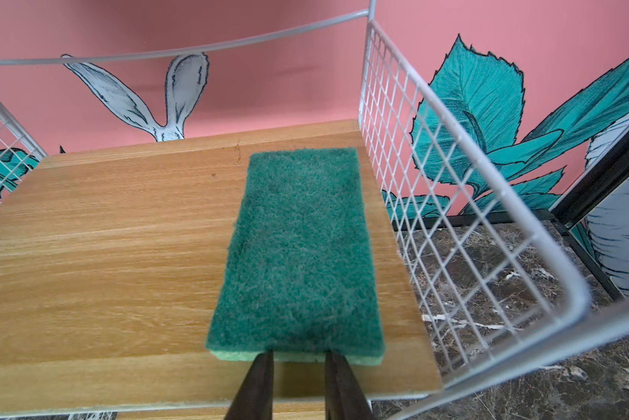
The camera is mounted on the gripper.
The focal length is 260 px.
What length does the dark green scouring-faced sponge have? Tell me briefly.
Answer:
Best guess, 11.4 cm.
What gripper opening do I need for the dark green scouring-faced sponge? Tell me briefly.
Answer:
6.7 cm
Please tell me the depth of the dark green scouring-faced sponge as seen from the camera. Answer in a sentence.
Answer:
It's about 10.6 cm away.
